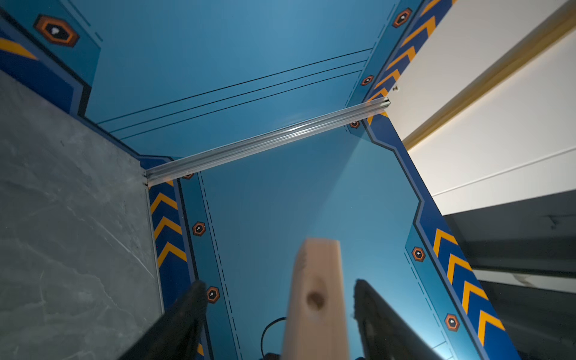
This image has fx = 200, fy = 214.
- the surface at (281, 12) camera range (inches): 15.5
- measured depth of the surface at (188, 38) (inches): 14.8
- Euclidean distance the surface at (464, 150) to the surface at (281, 12) (inches): 76.2
